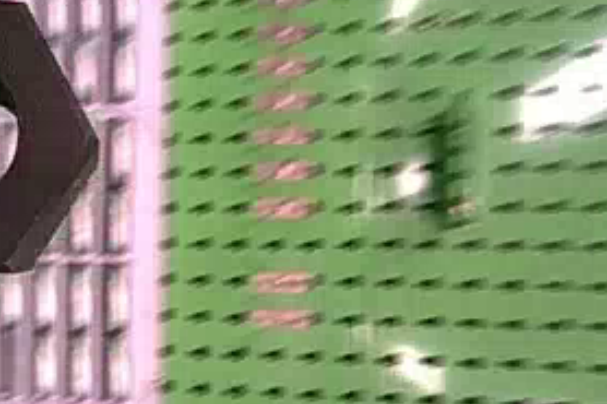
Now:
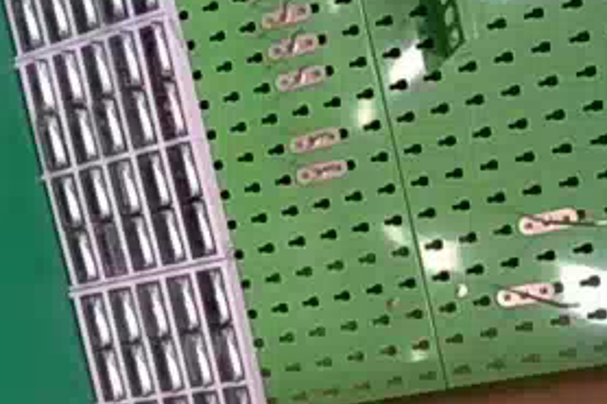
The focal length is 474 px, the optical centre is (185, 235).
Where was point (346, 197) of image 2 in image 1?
[301, 355]
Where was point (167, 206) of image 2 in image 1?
[84, 329]
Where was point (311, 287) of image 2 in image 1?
out of view
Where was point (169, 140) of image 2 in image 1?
[103, 255]
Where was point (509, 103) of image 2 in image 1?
[507, 298]
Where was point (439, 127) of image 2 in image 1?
[424, 304]
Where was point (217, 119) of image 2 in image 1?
[179, 228]
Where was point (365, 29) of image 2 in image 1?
[365, 173]
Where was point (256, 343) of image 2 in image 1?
out of view
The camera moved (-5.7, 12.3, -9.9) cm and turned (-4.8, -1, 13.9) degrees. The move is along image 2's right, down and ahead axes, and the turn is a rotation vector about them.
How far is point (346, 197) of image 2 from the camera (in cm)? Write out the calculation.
Same point in image 1: (301, 355)
Lens distortion: small
With the camera's turn undone = (301, 355) rotated by (4.8, 1, -13.9) degrees = (328, 283)
Shift in y = 283 − 197 = 86 px
Pixels from centre = 283 − 235 = 48 px
Depth = (focal length × move down − pixels from centre × move ahead) / shift = (474 × 12.3 − 48 × (-9.9)) / 86 = (5830.2 − (-475.2)) / 86 = 6305.4 / 86 = 73.3 cm
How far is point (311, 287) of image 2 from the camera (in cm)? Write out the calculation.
Same point in image 1: out of view, so can't triangulate
Estimated depth ≈ 75.0 cm
